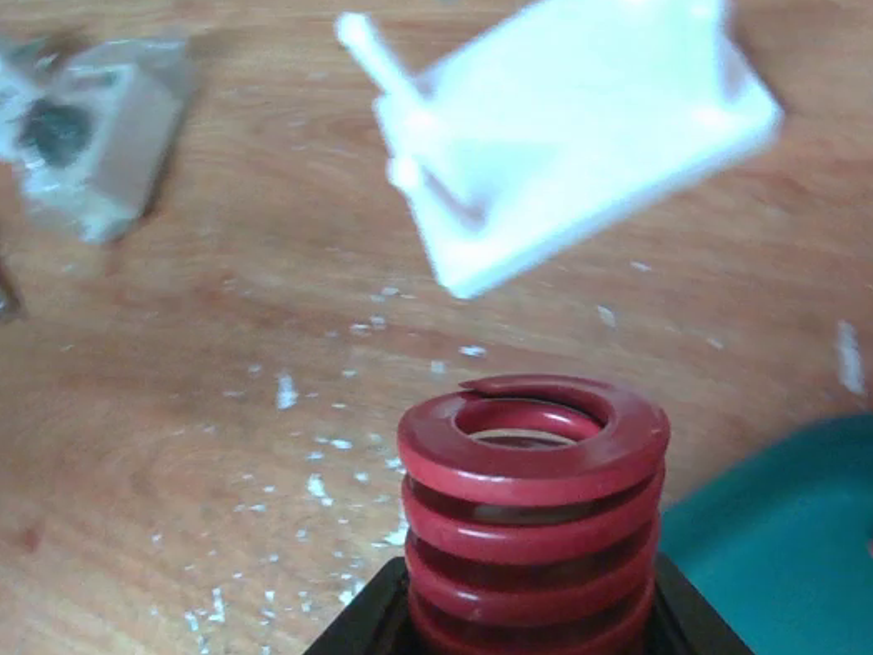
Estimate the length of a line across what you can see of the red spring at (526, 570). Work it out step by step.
Physical size ~ 2.5 cm
Edge pixels: (409, 570), (652, 570)
Size in the image = 652 - 409 = 243 px
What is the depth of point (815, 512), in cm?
23.0
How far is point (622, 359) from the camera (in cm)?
27.2
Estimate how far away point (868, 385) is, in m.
0.239
